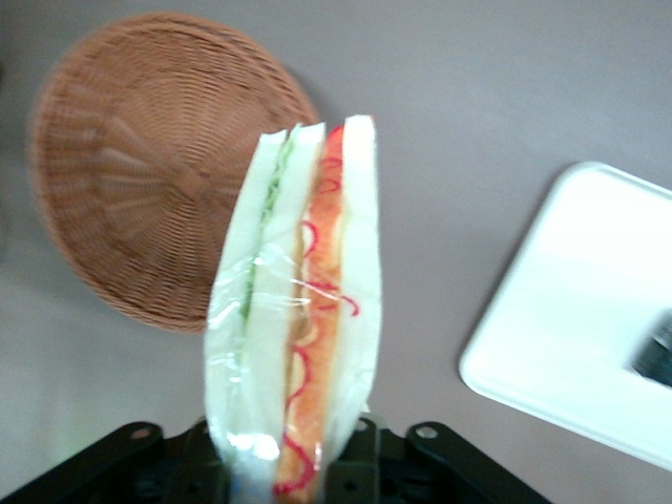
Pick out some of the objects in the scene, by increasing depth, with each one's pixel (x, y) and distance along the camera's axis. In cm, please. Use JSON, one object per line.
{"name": "brown wicker basket", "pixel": [145, 135], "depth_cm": 40.7}
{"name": "white tray", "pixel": [558, 341], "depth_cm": 42.8}

